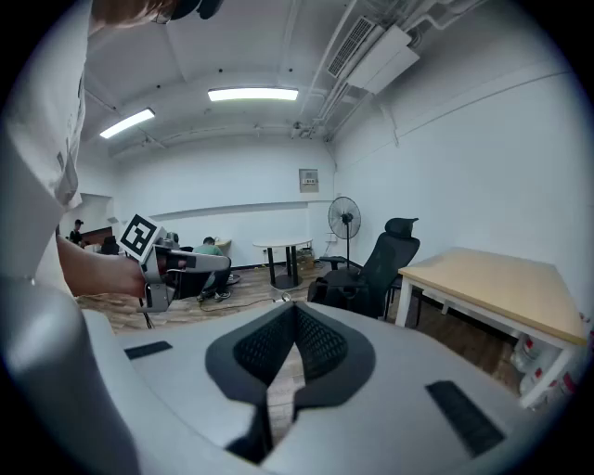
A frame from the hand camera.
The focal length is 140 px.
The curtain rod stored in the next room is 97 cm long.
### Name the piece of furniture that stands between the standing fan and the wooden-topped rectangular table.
A black office chair

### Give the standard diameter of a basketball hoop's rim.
18 inches (about 46 cm)

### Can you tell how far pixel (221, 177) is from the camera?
about 2.63 m

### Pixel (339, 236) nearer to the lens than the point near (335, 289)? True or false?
false

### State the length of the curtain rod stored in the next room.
The curtain rod is 97 cm long.

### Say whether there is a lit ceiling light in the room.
Yes, there is

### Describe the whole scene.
A wide fisheye view shows a white-walled room with a wood-look floor, seen over a gripper with black ridged fingers. A light wooden table, a black office chair, a standing fan and a small round-looking table are on the right and in the middle. On the left, an arm is close to the camera near a black-and-white square marker, and a few people are in the background.

